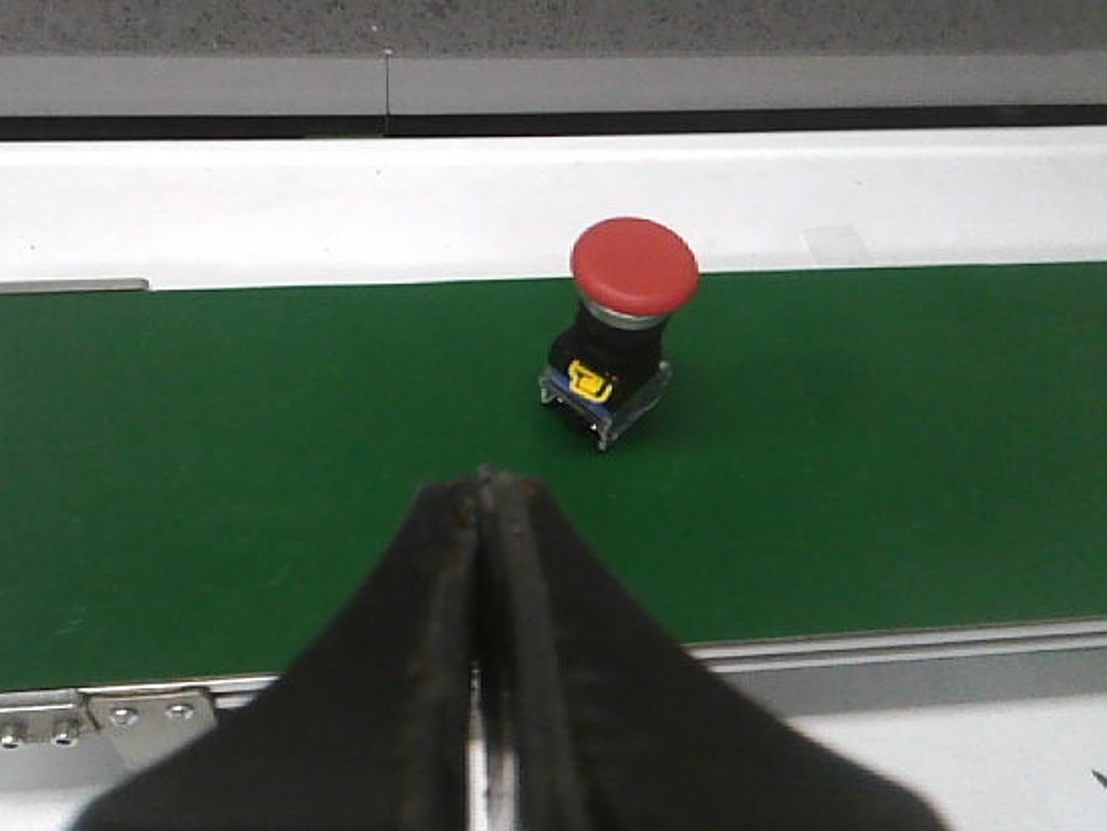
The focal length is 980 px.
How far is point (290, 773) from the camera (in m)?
0.061
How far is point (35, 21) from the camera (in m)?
0.462
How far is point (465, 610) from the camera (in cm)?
8.9
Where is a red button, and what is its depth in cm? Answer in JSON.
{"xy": [628, 262], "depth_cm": 28.3}
